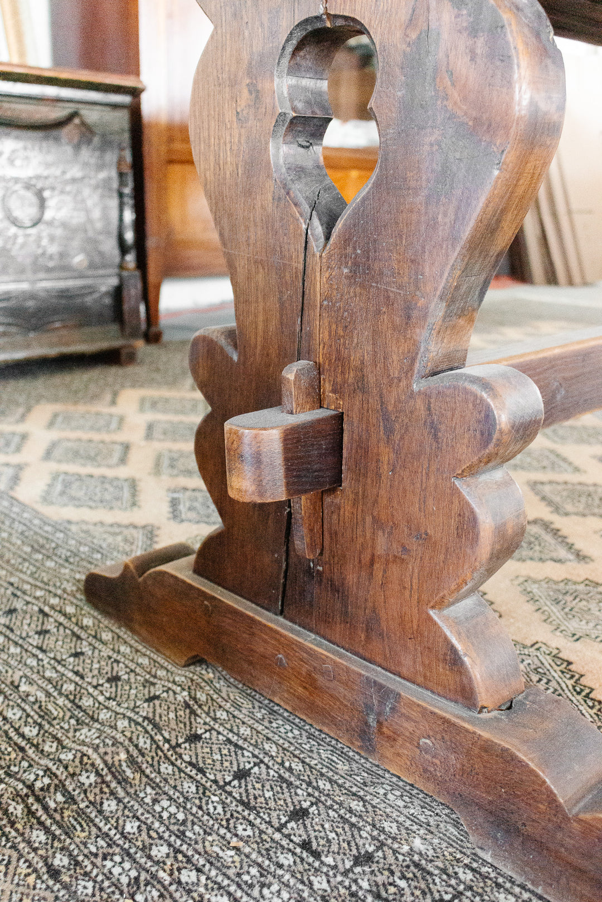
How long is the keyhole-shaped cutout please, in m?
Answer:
It measures roughly 0.200 m.
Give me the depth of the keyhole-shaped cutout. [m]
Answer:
Around 1.040 m.
